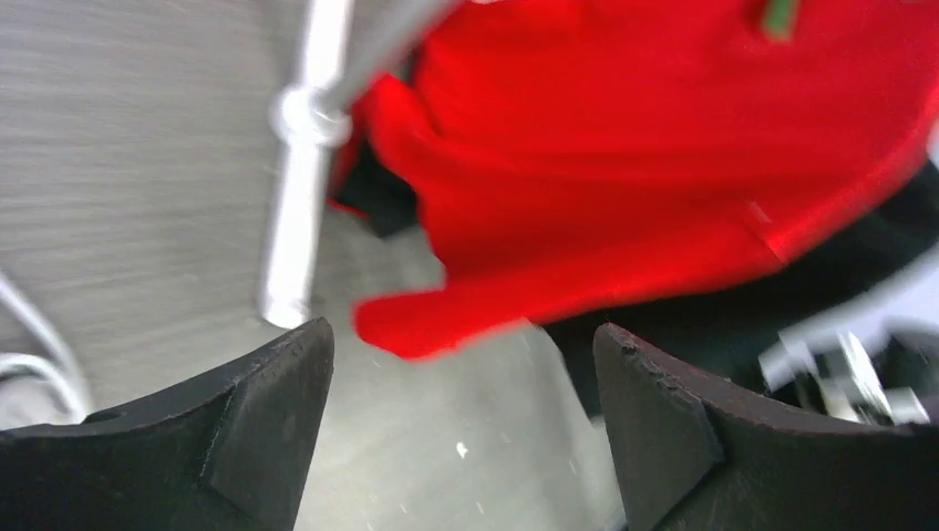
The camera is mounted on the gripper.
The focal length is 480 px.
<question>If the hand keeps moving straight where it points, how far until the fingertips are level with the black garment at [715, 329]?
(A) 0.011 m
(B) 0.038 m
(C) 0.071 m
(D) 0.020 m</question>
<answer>(C)</answer>
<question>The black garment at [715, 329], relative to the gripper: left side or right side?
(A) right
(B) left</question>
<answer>(A)</answer>
